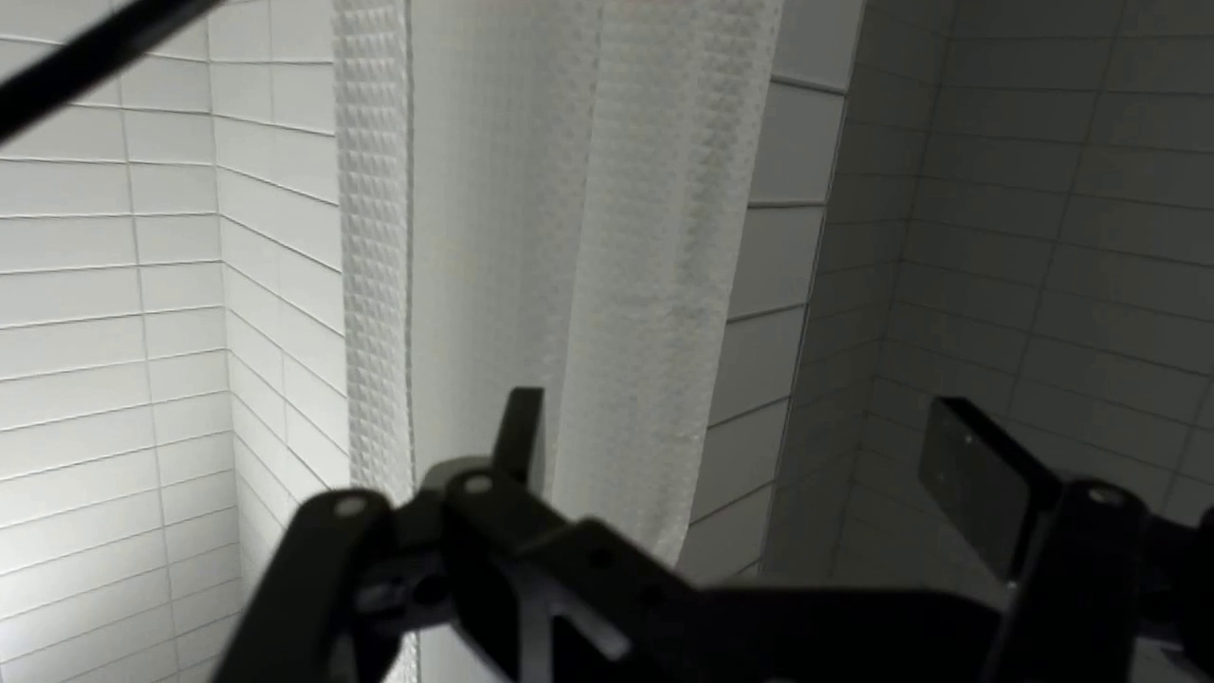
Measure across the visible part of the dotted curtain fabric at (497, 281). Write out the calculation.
Physical size ≈ 20.1 cm
Edge pixels: (345, 281), (731, 281)
Size in pixels = 731 - 345 = 386 px
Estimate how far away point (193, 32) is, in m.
1.011
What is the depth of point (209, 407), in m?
1.164
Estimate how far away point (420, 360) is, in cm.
31.7
